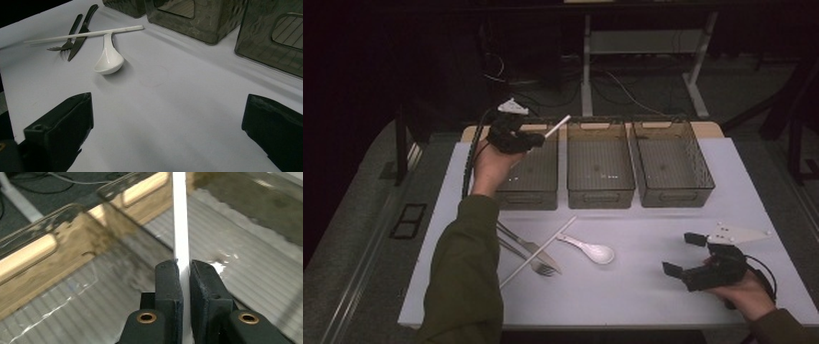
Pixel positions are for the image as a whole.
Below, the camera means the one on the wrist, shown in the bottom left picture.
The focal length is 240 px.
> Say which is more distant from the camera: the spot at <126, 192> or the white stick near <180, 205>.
the spot at <126, 192>
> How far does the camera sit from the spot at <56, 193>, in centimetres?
142.3 cm
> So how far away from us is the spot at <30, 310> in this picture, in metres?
0.256 m
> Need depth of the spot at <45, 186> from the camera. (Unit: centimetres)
145.8 cm
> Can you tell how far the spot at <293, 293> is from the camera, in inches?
10.5 in
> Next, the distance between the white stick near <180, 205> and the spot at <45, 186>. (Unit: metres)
1.538 m
